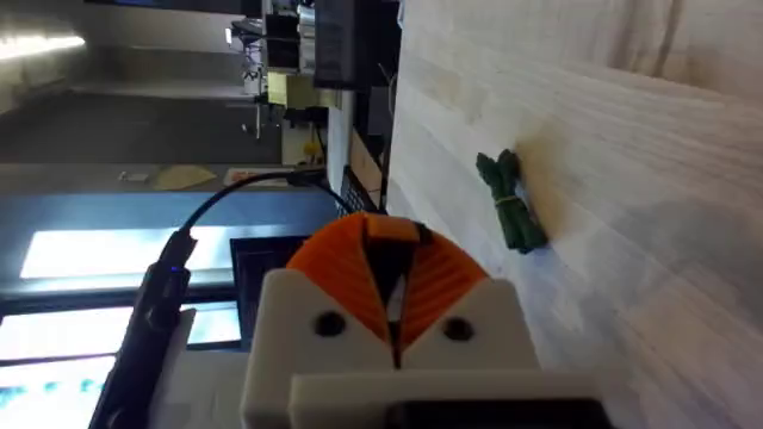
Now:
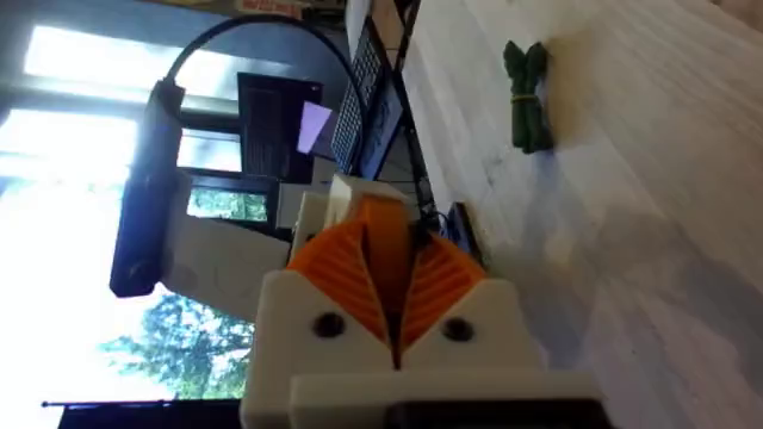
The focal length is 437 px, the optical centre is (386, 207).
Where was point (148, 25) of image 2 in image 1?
[143, 213]
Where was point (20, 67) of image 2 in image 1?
[17, 273]
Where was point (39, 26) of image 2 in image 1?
[39, 232]
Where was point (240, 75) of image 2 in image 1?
[233, 242]
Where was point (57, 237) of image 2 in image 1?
out of view
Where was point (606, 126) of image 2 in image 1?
[595, 209]
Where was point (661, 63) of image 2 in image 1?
[626, 139]
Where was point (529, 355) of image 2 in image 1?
on the gripper
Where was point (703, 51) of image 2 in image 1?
[663, 118]
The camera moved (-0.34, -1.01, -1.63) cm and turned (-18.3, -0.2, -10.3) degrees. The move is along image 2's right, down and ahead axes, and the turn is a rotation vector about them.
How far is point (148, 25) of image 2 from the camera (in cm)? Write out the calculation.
Match in image 1: (143, 213)
Lens distortion: small
Without the rotation = (143, 213) rotated by (18.3, 0.2, 10.3) degrees = (145, 22)
Disparity in x = 145 - 148 = -3 px, too small to triangulate
Depth by eye ≈ 269.3 cm
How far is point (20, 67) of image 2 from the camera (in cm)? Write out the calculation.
Match in image 1: (17, 273)
Lens distortion: small
Without the rotation = (17, 273) rotated by (18.3, 0.2, 10.3) degrees = (16, 64)
Disparity in x = 16 - 20 = -4 px, too small to triangulate
Depth by eye ≈ 293.6 cm
